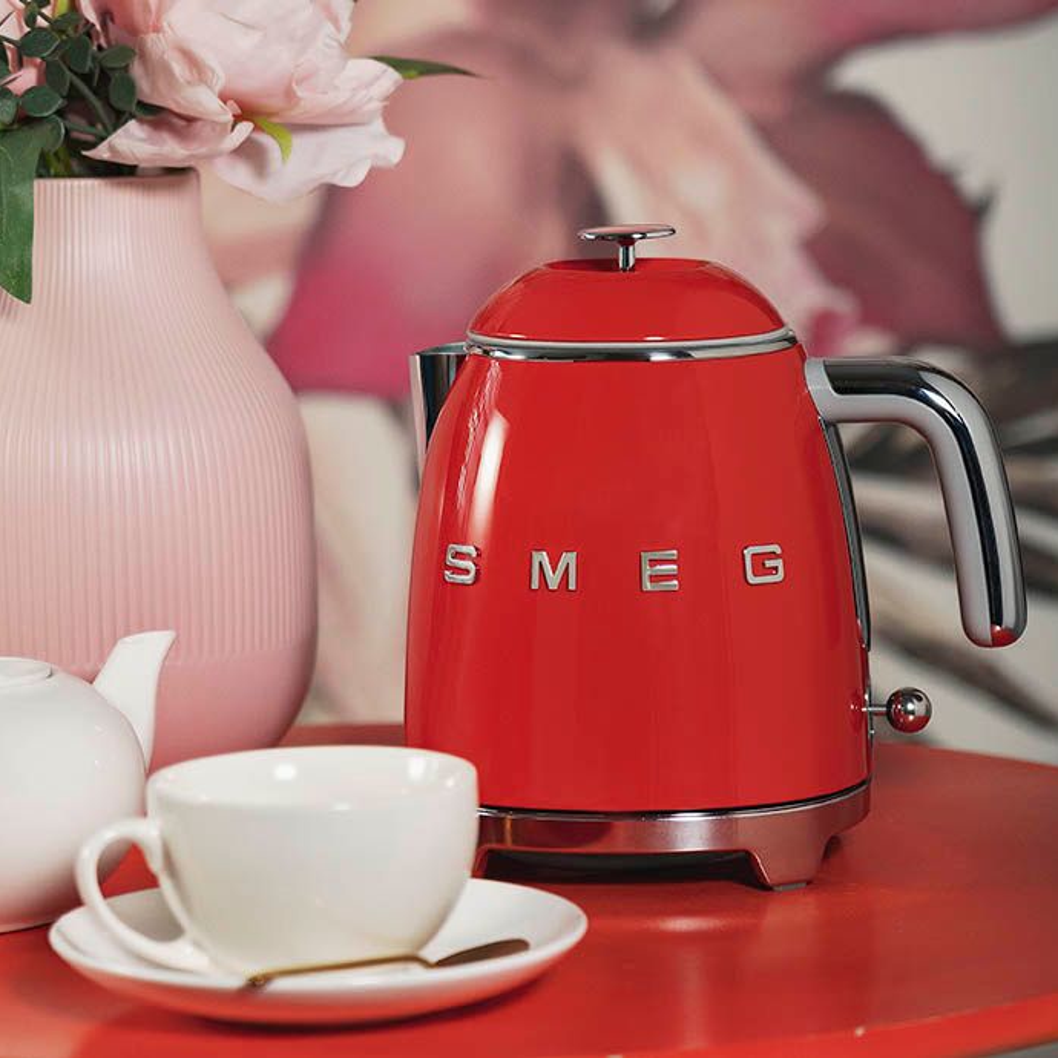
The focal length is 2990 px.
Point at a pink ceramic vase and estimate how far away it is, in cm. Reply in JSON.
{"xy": [105, 473], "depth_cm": 102.8}
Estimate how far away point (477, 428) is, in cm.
97.1
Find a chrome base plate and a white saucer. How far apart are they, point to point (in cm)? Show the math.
Chrome base plate: pixel (681, 834), depth ~ 94.2 cm
White saucer: pixel (338, 985), depth ~ 80.6 cm
Offset across the image ~ 11.0 cm
Depth offset = 94.2 - 80.6 = 13.6 cm
Total distance = sqrt(offset across the image**2 + depth offset**2) = sqrt(11.0**2 + 13.6**2) = 17.5 cm
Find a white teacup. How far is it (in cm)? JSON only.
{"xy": [296, 856], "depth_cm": 80.5}
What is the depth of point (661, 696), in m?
0.936
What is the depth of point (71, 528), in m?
1.026
